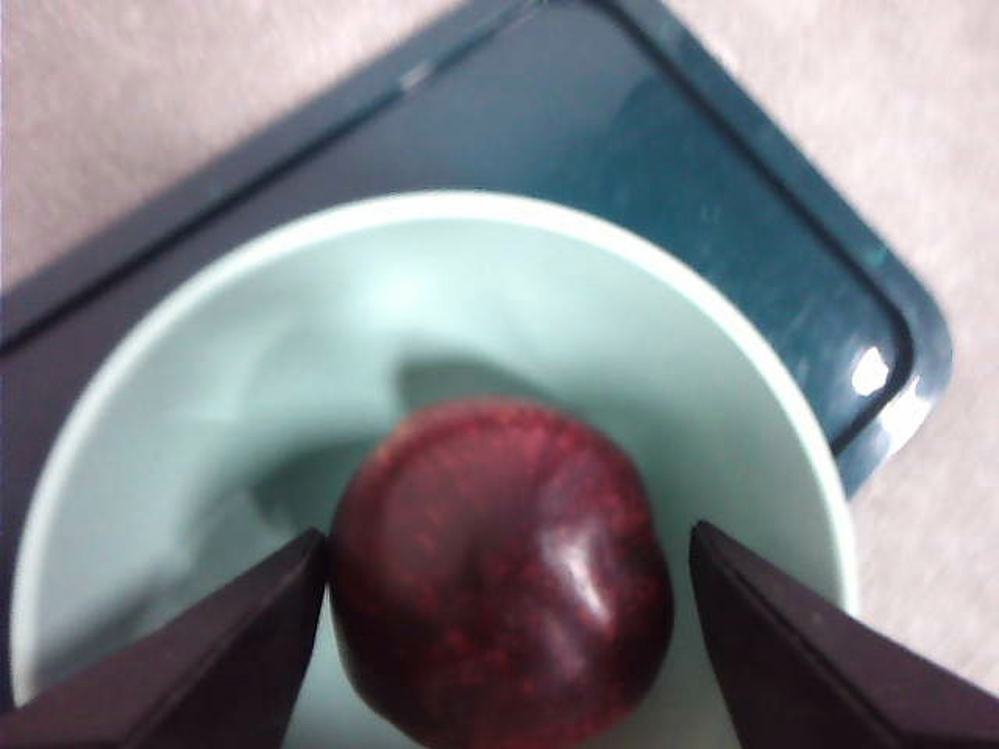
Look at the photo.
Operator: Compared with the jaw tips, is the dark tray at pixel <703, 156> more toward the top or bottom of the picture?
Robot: top
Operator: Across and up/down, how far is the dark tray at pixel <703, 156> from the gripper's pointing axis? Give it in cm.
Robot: right 5.2 centimeters and up 5.9 centimeters
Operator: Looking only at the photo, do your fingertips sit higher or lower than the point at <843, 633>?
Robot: higher
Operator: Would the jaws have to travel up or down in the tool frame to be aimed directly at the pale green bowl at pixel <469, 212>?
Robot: up
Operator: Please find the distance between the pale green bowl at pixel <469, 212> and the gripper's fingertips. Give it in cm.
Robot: about 5.8 centimeters
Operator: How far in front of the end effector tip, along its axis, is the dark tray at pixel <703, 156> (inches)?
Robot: about 4.0 inches
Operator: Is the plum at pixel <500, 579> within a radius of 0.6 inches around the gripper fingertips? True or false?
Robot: false
